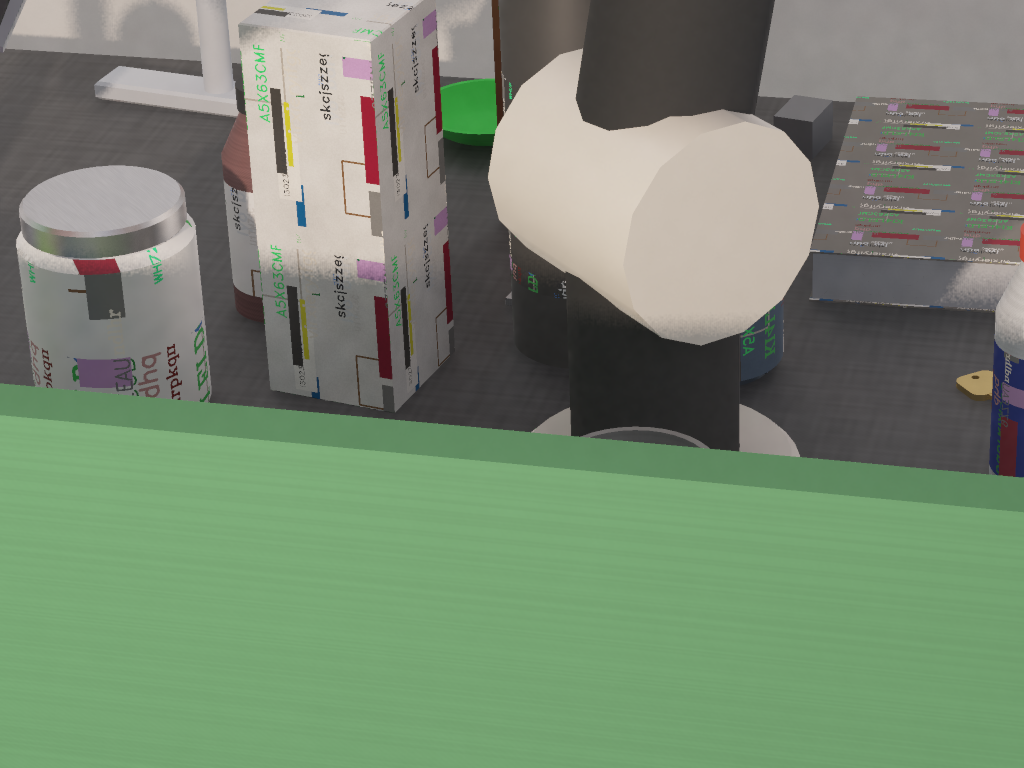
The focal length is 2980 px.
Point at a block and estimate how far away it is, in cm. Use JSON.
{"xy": [807, 123], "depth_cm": 172.4}
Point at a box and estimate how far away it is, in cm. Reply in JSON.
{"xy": [349, 196], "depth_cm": 143.4}
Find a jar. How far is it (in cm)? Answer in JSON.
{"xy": [113, 285], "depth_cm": 142.0}
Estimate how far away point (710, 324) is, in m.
1.28
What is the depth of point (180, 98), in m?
1.83
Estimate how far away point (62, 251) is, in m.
1.42
